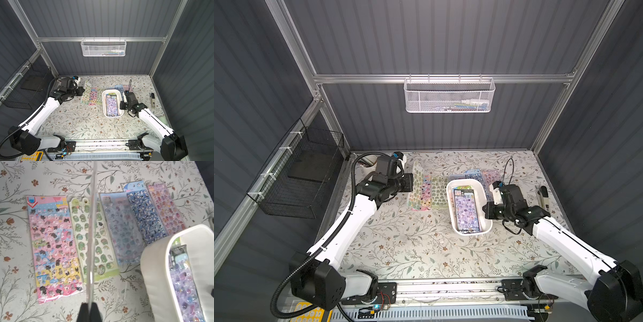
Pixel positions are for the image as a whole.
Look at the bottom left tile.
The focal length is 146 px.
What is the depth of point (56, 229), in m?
0.341
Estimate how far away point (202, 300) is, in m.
0.299
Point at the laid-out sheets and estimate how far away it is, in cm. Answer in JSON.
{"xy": [53, 246], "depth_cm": 32.8}
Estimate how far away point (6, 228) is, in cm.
30.4
